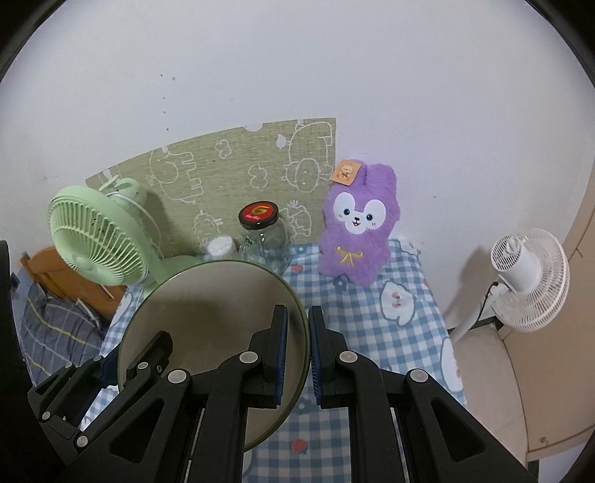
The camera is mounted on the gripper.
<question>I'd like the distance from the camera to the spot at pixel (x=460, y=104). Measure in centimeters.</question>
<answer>Approximately 28.1 cm.</answer>
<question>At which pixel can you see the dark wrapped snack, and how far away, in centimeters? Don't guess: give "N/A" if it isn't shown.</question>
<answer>N/A</answer>
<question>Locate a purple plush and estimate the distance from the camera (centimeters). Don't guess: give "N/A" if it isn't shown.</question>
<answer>(x=357, y=223), 36.8 cm</answer>
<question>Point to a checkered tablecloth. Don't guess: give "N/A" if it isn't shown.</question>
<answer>(x=372, y=316)</answer>
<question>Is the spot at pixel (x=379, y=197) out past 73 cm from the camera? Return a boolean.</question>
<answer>False</answer>
